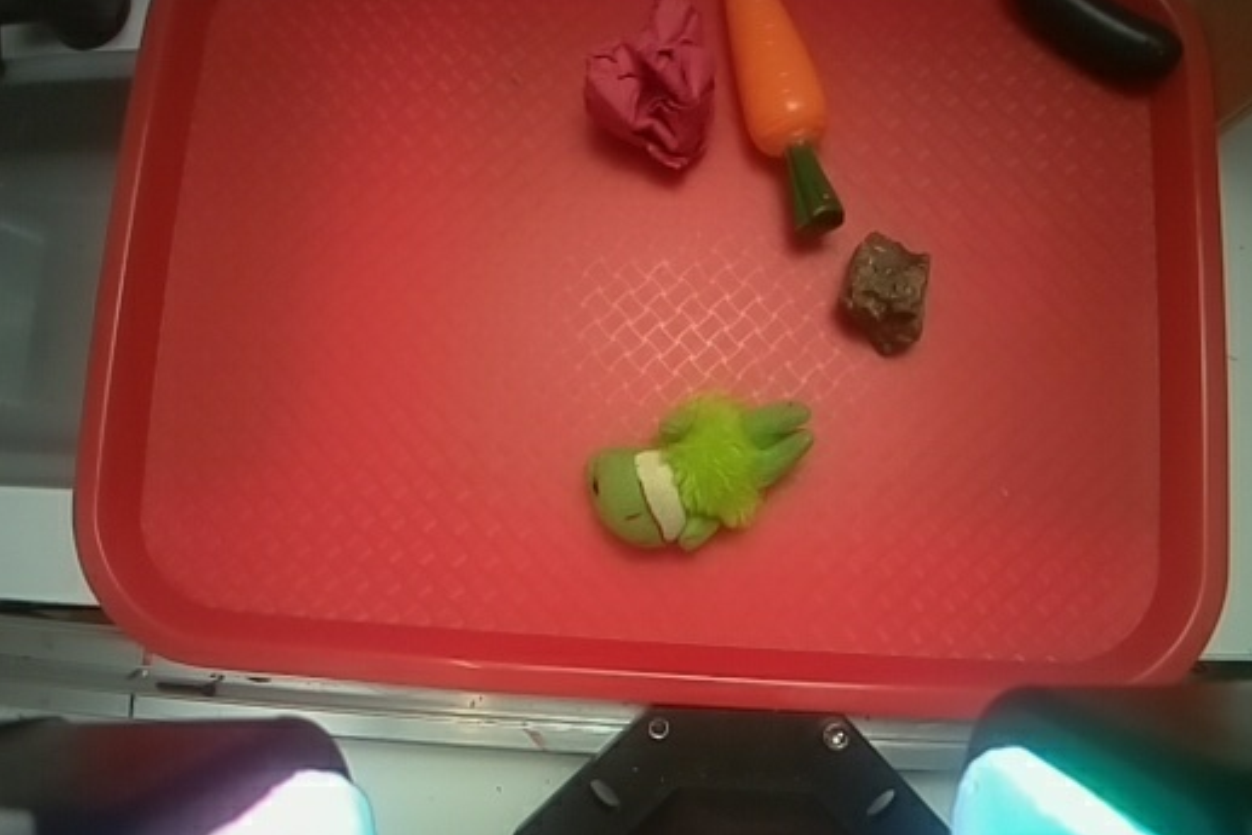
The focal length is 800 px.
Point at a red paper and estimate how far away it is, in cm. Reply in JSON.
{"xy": [652, 88], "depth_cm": 27.3}
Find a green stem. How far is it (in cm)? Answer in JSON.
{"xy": [810, 189], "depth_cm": 27.8}
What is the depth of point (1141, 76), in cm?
29.4
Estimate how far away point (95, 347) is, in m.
0.285
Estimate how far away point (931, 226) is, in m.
0.295
